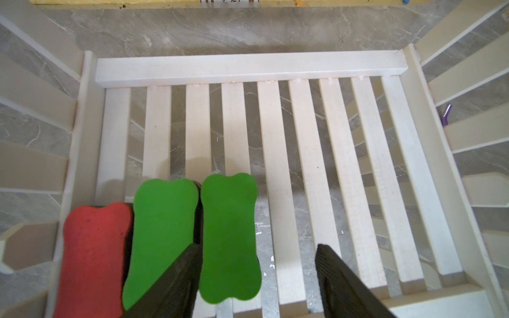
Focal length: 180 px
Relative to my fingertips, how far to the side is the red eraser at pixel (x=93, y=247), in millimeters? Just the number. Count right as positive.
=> -93
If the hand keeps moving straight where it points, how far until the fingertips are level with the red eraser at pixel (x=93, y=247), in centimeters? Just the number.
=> 0.5
